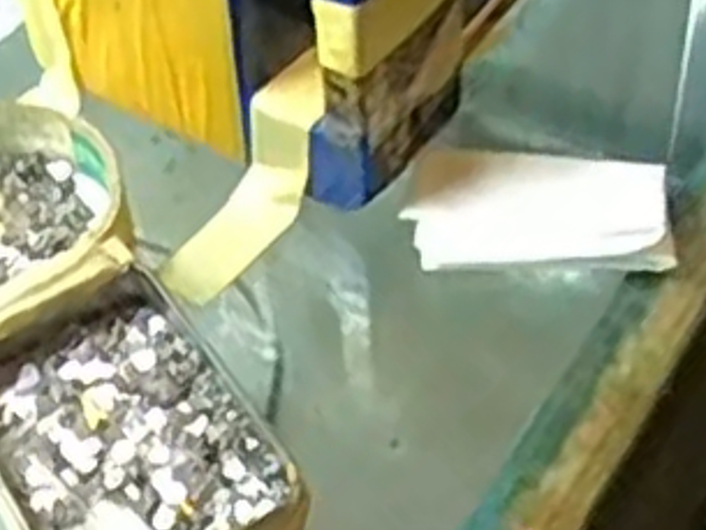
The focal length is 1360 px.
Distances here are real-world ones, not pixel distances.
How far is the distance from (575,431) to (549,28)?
11.91 inches

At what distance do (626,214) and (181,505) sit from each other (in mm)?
143

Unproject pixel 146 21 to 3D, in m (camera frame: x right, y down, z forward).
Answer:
(-0.058, -0.069, 0.379)

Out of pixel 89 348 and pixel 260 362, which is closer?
pixel 89 348

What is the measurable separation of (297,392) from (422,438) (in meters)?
0.06

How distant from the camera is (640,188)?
37.6cm

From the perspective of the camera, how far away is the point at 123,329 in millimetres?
354

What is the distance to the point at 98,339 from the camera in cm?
35.2

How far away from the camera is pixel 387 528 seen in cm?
57.9

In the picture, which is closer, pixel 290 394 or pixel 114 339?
pixel 114 339

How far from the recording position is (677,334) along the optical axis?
1.174 ft

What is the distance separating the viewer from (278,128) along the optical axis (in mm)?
374

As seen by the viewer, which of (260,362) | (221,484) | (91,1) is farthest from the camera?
(260,362)

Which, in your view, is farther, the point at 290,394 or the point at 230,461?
the point at 290,394

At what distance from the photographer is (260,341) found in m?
0.57

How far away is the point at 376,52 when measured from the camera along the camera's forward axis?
34.2cm

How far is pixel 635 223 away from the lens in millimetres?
362

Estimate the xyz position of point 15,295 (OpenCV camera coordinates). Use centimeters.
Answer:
(-8.8, 0.8, 34.9)

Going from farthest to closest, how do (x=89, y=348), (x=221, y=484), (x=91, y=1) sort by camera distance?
(x=91, y=1), (x=89, y=348), (x=221, y=484)

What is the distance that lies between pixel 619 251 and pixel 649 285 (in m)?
0.01

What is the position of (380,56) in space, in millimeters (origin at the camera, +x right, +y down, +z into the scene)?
(7, -53, 342)

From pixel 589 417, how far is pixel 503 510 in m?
0.04

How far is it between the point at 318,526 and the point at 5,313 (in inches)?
10.42
